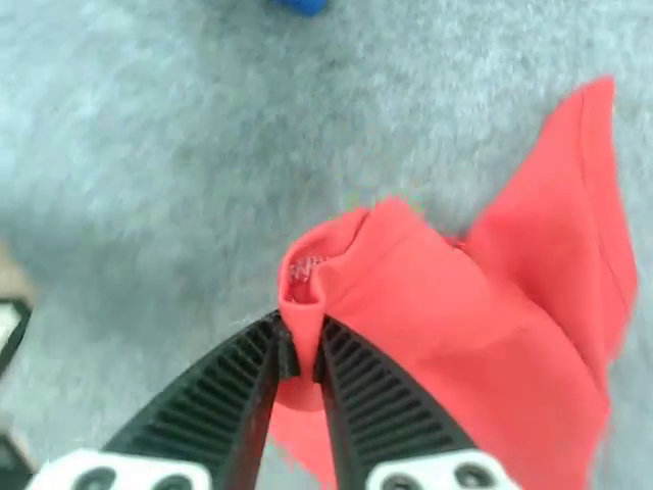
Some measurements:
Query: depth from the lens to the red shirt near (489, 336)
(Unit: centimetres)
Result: around 21.7 cm
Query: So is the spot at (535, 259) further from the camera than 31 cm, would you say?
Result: no
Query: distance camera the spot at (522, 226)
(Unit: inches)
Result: around 9.0 in
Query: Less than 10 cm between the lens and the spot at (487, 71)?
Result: no
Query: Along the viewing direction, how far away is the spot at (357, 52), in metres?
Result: around 0.226 m
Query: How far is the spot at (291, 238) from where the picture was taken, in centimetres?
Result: around 24.3 cm
